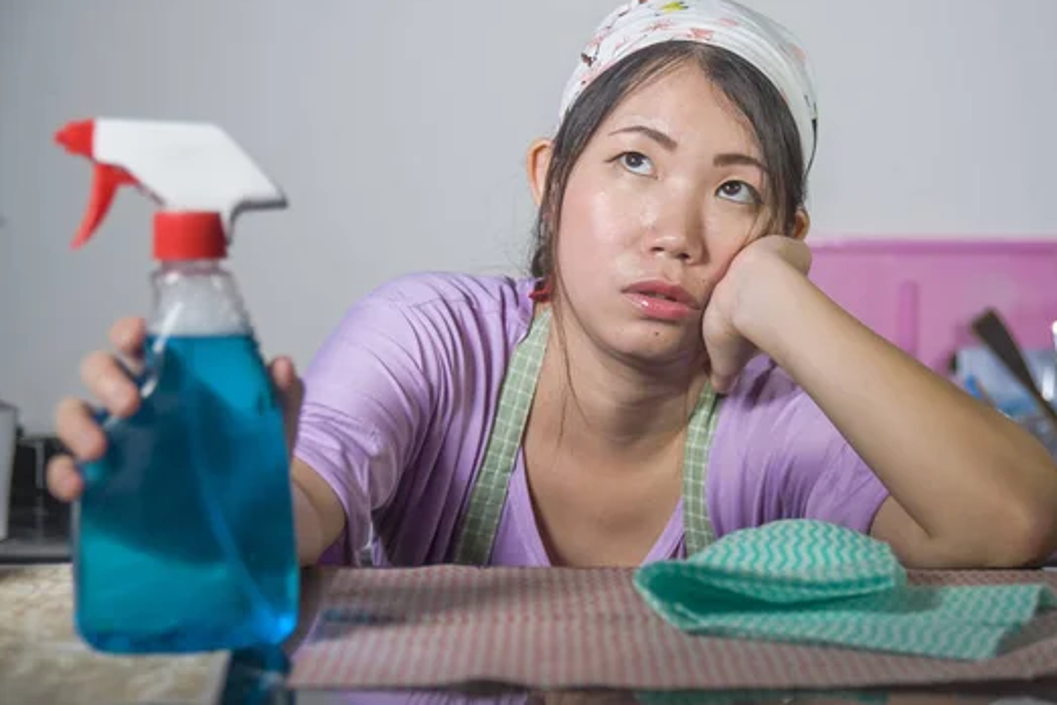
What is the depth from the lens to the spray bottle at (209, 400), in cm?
63.1
